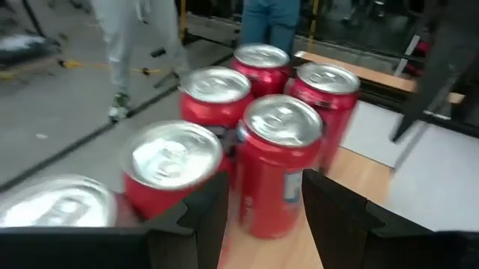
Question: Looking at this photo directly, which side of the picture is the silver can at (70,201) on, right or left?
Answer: Left

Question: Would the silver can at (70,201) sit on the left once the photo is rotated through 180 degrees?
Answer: No

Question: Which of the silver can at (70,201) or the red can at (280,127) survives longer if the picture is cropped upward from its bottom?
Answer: The red can

